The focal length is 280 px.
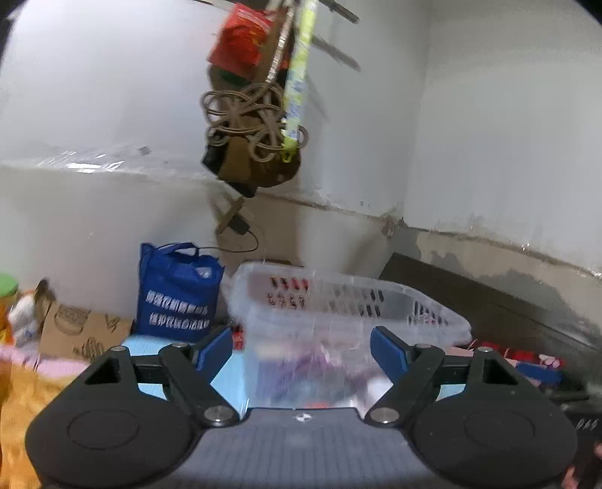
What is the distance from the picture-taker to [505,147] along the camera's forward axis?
88.9cm

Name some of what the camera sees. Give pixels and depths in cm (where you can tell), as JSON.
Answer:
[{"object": "light blue desk", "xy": [229, 376], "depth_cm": 32.8}, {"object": "clear slotted plastic basket", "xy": [338, 312]}, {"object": "blue tote bag", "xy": [177, 293], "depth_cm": 74.3}, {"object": "brown paper bag", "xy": [75, 335], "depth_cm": 62.9}]

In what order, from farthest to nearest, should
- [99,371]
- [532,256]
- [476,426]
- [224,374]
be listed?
[532,256]
[224,374]
[99,371]
[476,426]

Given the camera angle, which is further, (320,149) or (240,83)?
(320,149)

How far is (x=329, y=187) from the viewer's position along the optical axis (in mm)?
1097

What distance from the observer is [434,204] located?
1.21 metres

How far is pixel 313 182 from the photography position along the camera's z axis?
41.47 inches

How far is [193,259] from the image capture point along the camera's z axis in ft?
2.76

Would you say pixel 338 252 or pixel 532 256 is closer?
pixel 532 256

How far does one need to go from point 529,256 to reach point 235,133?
1102mm

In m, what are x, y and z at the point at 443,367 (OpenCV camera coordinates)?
(0.053, 0.037, 0.089)

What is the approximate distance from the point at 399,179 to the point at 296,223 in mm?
617

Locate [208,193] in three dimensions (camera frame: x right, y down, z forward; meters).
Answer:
(-0.297, -0.236, 0.854)

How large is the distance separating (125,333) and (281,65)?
0.93 meters

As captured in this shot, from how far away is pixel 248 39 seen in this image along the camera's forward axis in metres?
0.58

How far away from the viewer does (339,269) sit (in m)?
1.24

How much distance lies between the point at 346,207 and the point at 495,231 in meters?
0.66

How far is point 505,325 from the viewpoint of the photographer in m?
0.82
